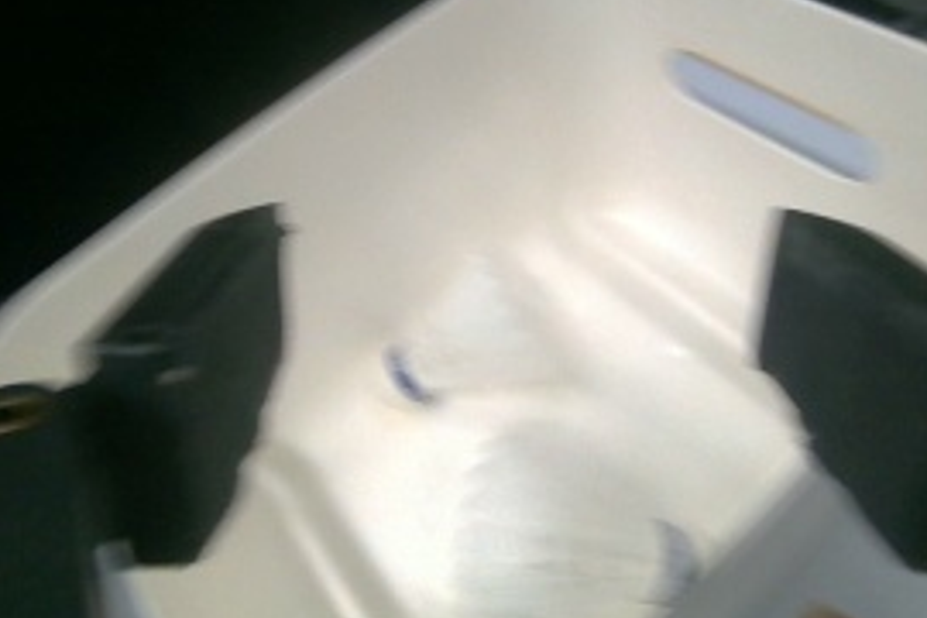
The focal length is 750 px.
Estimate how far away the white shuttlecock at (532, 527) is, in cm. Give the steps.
True span ≈ 8.6 cm
Edge pixels: (448, 527), (674, 527)
Span in the image = 674 − 448 = 226 px
Distance = focal length × true span / span in the image = 750 × 8.6 / 226 = 28.5 cm
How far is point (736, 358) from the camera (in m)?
0.304
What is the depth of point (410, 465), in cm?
31.6
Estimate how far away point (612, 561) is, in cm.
27.1
